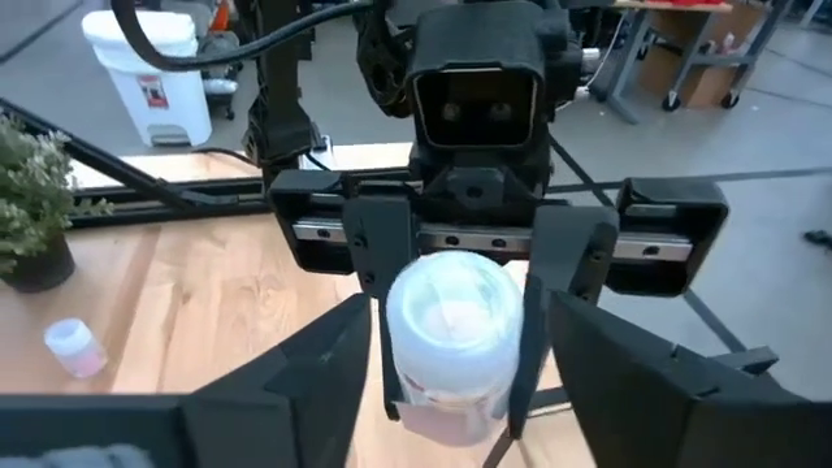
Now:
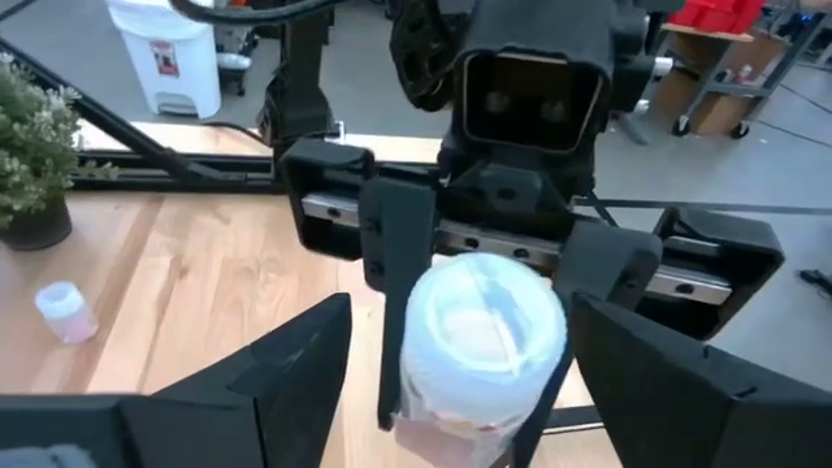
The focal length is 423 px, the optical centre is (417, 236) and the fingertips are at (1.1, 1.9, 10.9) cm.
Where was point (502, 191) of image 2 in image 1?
[470, 190]
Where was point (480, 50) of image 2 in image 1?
[424, 70]
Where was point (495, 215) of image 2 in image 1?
[468, 212]
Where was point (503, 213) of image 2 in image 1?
[475, 210]
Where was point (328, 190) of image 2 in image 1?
[315, 213]
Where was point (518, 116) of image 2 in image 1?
[471, 121]
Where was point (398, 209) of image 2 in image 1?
[379, 223]
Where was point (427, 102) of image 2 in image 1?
[396, 109]
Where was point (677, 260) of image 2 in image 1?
[645, 225]
